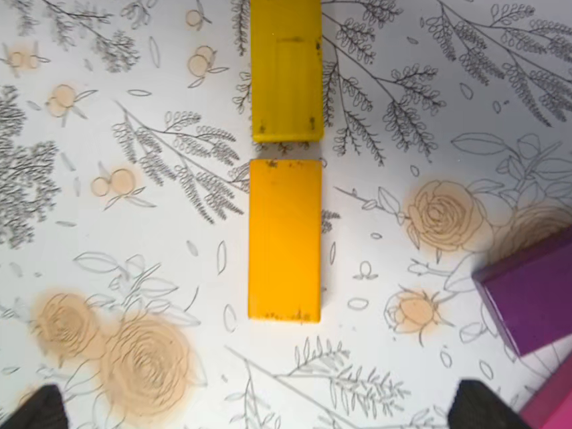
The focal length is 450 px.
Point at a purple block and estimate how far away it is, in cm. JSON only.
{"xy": [554, 289], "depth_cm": 16.6}
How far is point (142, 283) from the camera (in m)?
0.203
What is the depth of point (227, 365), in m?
0.196
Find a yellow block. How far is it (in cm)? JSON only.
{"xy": [282, 180], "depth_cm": 18.1}
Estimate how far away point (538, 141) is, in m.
0.181
